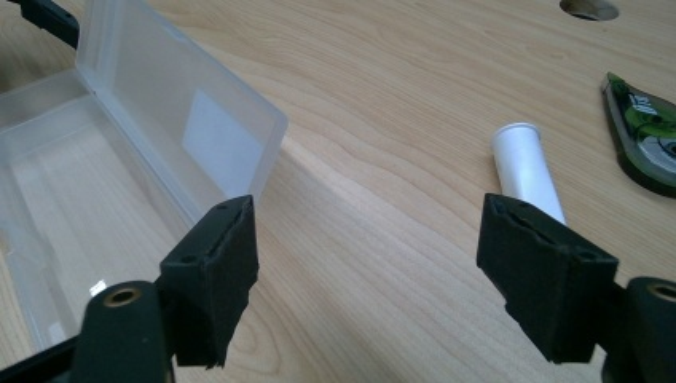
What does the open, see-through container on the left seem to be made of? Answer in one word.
Plastic
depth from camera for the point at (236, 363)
14.4 cm
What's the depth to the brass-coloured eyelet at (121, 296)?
6.4 cm
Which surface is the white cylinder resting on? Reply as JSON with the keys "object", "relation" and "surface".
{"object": "white cylinder", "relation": "on", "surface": "table"}
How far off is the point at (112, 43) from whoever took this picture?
21.4 cm
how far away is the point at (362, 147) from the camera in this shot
21.7 cm
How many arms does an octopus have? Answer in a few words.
It has eight arms
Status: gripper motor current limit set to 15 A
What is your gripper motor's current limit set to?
My gripper motor's current limit is set to 15 A.
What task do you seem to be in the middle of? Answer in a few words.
Perhaps putting items into a container
